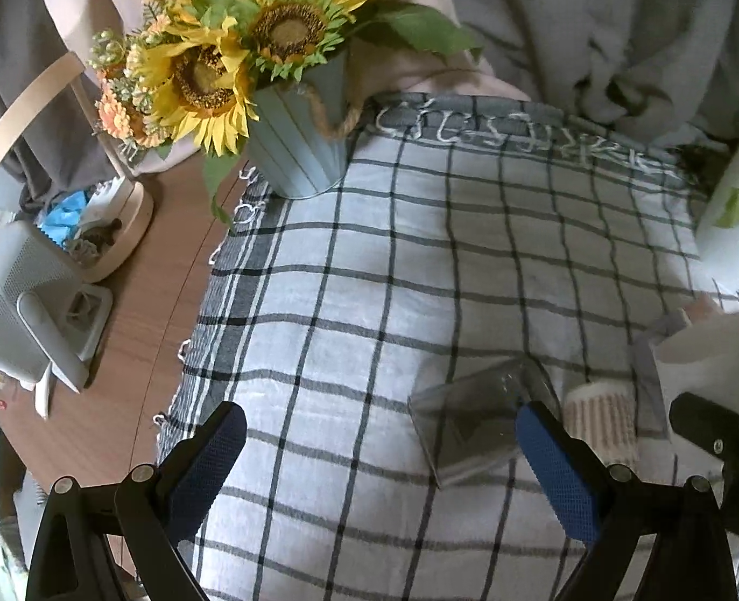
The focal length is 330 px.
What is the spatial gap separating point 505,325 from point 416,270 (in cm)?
9.4

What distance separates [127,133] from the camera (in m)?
0.16

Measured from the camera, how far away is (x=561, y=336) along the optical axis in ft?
0.83

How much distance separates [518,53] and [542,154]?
145 millimetres

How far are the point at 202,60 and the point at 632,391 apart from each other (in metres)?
0.41

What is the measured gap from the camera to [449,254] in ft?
1.00

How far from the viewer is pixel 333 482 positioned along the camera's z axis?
0.23m

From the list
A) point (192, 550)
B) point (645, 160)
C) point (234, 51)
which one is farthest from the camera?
point (645, 160)

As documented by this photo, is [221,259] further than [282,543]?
Yes

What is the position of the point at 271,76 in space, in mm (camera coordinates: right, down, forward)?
(-66, -147, 174)

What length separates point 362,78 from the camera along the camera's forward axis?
0.34m

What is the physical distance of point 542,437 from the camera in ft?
0.27

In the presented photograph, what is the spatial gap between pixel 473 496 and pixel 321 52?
316mm

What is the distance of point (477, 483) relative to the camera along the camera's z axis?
0.695 ft

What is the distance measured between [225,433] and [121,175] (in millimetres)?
566

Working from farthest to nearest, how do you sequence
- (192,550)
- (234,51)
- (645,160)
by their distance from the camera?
(645,160)
(192,550)
(234,51)

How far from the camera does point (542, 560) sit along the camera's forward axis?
170 mm

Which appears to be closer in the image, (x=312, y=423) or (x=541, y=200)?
(x=312, y=423)

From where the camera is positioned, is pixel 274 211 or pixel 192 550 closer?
pixel 192 550

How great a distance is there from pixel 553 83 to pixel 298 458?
0.48 meters

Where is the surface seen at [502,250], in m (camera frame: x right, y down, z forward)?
(0.128, -0.049, 0.299)

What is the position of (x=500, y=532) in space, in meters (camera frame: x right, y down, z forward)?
(0.098, 0.175, 0.190)

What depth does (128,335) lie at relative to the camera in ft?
1.05
